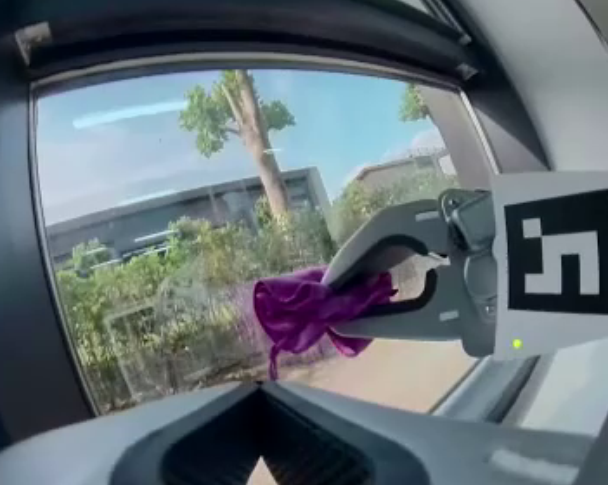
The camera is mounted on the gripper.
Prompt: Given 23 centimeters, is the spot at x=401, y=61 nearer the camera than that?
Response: no

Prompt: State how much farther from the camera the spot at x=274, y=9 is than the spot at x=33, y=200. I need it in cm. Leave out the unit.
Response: 12

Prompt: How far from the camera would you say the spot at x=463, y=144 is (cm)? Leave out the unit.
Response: 65

